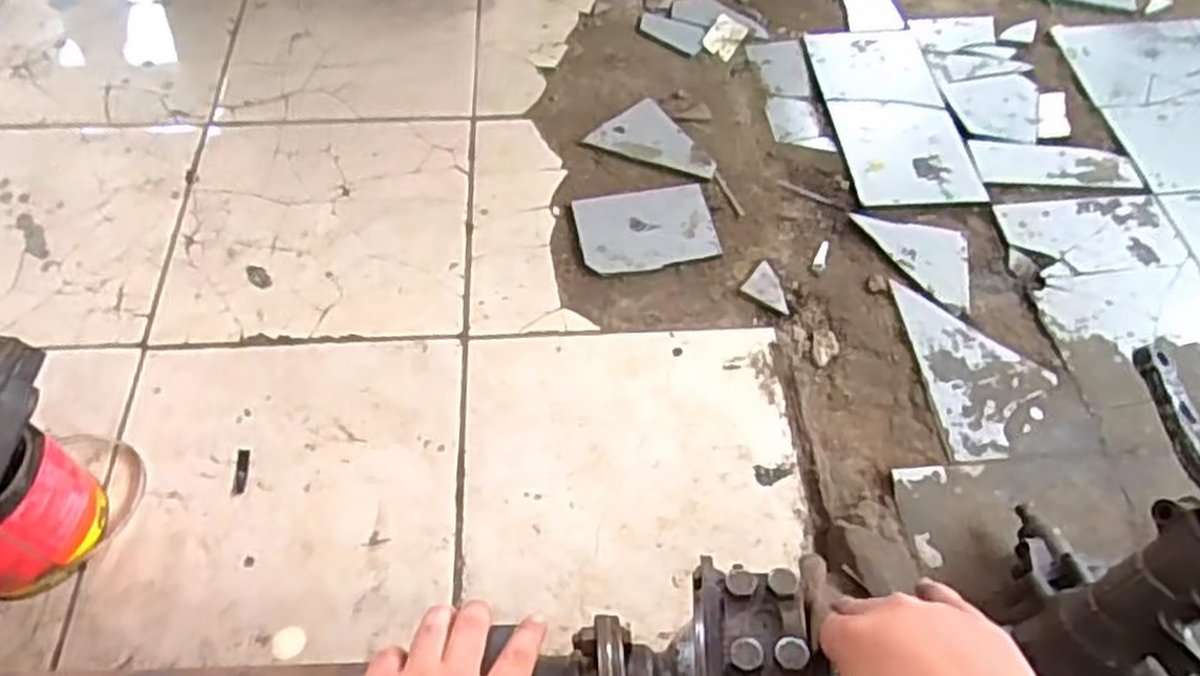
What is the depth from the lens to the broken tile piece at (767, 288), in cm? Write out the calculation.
Edge pixels: (746, 278), (790, 314)
Actual size parallel to the image plane ≈ 7.5 cm
Size in the image = √((790 - 746)² + (314 - 278)²) = 57 px
Focal length ≈ 820 px
Depth = focal length × actual size / size in the image = 820 × 7.5 / 57 = 107.9 cm
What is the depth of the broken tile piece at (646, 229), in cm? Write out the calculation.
Edge pixels: (577, 240), (713, 221)
Actual size parallel to the image plane ≈ 18.9 cm
Size in the image = √((713 - 577)² + (240 - 221)²) = 137 px
Depth = focal length × actual size / size in the image = 820 × 18.9 / 137 = 113.1 cm
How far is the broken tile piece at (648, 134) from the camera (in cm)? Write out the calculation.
Edge pixels: (587, 134), (714, 174)
Actual size parallel to the image plane ≈ 19.7 cm
Size in the image = √((714 - 587)² + (174 - 134)²) = 133 px
Depth = focal length × actual size / size in the image = 820 × 19.7 / 133 = 121.5 cm
